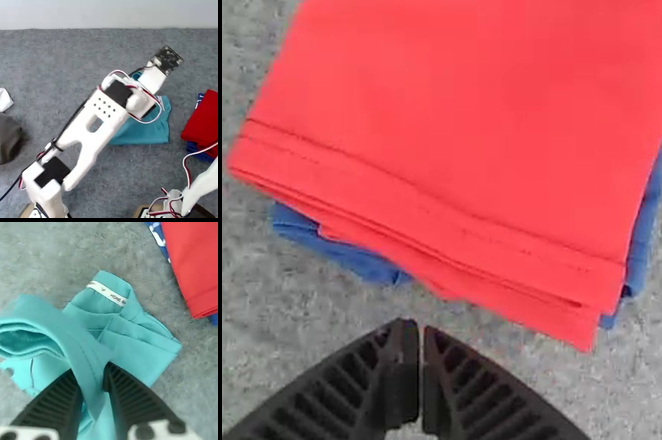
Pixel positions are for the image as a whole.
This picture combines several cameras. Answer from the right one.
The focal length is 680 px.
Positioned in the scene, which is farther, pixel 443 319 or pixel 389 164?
pixel 443 319

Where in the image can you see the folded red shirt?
(499,80)

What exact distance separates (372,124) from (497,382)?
12.9 cm

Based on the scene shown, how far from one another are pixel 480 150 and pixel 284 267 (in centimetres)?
9.7

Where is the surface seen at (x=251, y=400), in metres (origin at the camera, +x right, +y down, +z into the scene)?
(-0.076, 0.072, 0.272)

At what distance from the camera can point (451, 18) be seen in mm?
231

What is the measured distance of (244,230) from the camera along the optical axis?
0.877 ft

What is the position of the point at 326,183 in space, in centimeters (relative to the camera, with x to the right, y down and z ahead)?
(-3.8, -1.2, 22.4)

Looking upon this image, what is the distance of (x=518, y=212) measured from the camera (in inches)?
8.85

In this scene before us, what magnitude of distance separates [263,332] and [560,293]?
0.123 m

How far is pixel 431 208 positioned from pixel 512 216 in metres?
0.027

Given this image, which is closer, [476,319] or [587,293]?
[587,293]

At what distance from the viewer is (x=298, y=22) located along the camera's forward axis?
0.231 meters

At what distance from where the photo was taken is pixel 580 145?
0.753ft

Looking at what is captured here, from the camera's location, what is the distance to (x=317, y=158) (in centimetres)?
22.6

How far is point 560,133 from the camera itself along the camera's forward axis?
230 mm

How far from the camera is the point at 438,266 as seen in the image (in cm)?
22.4
